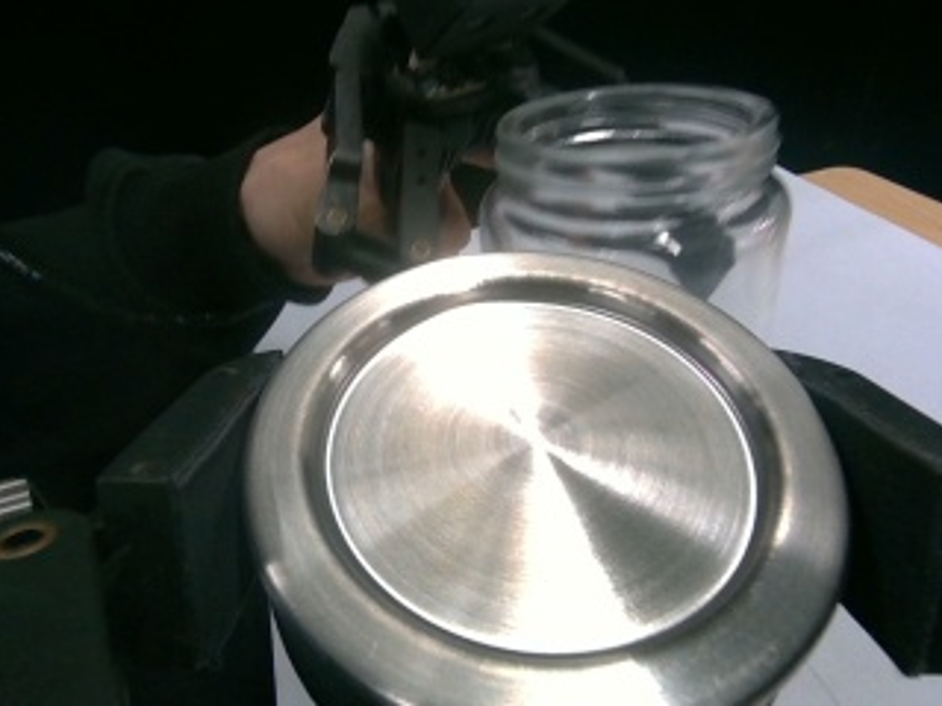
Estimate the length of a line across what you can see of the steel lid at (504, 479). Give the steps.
Actual size ≈ 6.7 cm
Endpoints: (245, 479), (840, 479)
Size in the image = 840 - 245 = 595 px
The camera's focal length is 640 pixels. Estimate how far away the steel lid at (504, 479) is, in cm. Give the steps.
Depth = focal length · actual size / size in the image = 640 · 6.7 / 595 = 7.2 cm
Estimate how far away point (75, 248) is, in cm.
26.9
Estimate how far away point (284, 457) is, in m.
0.07
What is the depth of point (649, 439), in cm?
7.7
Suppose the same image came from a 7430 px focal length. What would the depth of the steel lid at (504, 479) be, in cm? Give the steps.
Depth = focal length · actual size / size in the image = 7430 · 6.7 / 595 = 83.7 cm
